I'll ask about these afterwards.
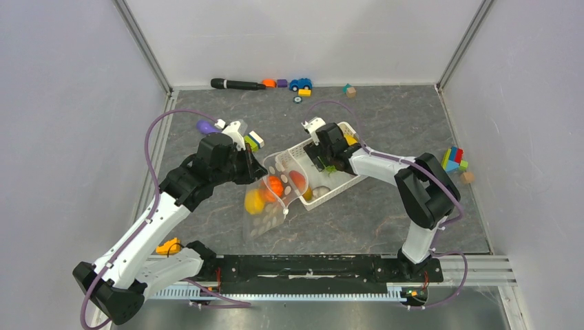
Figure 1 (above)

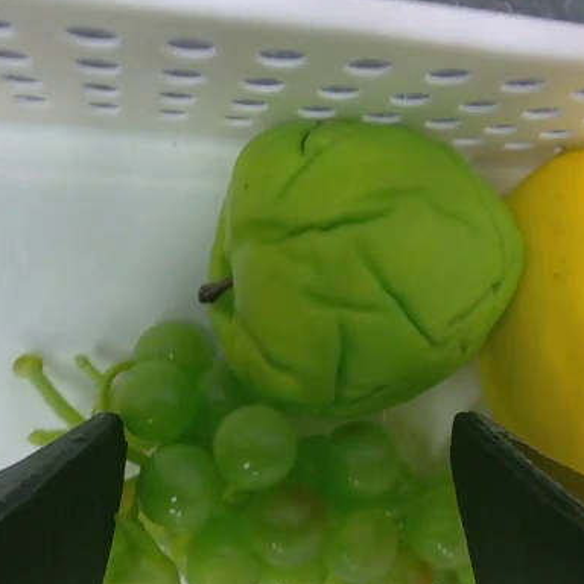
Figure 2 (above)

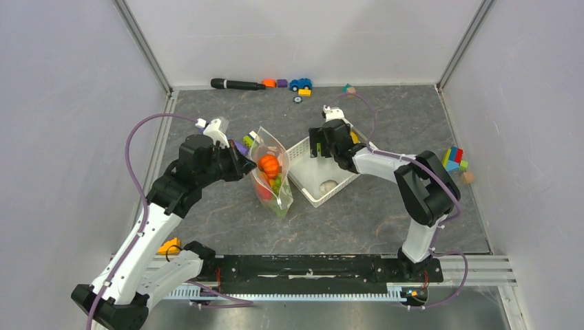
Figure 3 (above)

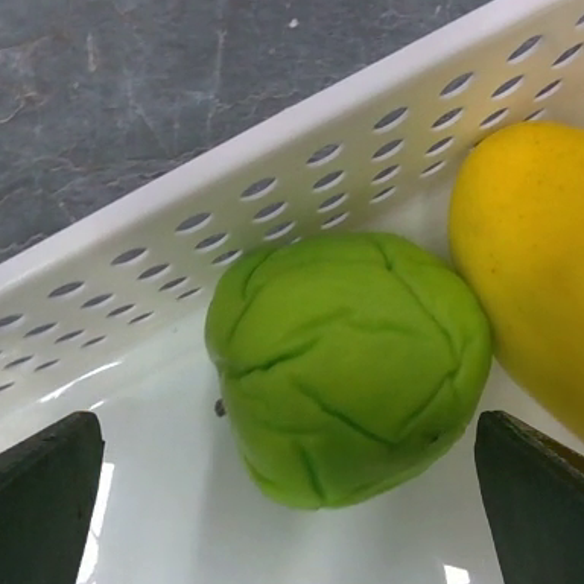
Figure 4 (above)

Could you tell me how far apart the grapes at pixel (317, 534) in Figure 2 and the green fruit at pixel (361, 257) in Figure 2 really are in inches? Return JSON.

{"value_in": 2.4}

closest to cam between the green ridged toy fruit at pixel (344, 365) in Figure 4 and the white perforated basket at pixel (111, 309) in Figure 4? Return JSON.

{"value": "green ridged toy fruit"}

